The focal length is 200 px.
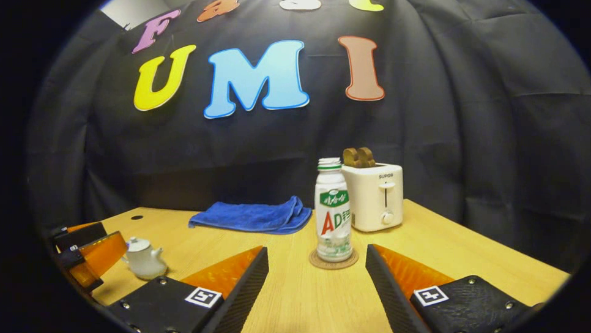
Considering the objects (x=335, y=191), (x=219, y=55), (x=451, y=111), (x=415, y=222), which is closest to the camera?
(x=335, y=191)

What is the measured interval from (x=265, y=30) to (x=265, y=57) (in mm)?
164

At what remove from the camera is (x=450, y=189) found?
52.3 centimetres

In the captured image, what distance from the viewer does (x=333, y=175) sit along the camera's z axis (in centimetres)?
28.6

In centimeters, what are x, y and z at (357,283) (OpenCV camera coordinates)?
(8.7, 20.1, 23.3)

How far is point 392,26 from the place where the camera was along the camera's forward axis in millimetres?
552

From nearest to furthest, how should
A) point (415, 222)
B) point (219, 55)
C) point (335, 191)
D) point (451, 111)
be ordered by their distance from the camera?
point (335, 191), point (415, 222), point (451, 111), point (219, 55)

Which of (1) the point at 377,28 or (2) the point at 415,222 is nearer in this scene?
(2) the point at 415,222

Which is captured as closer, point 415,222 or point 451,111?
point 415,222

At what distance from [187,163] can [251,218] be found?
1.112ft

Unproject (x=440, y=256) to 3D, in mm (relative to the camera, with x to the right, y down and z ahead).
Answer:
(250, 183, 238)

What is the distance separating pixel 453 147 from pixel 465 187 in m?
0.166

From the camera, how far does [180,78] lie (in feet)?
1.906

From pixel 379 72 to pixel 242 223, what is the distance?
2.372 feet

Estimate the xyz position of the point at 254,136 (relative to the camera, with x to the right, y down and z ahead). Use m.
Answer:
(-0.128, -0.104, 0.596)

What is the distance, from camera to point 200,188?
644 millimetres

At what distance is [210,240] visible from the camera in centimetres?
41.2

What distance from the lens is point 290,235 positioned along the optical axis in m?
0.444

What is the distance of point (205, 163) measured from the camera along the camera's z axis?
620 millimetres

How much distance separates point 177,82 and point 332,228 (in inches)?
29.77

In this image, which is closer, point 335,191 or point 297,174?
point 335,191

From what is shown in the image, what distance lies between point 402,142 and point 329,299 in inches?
24.28

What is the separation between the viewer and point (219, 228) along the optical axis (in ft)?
1.609
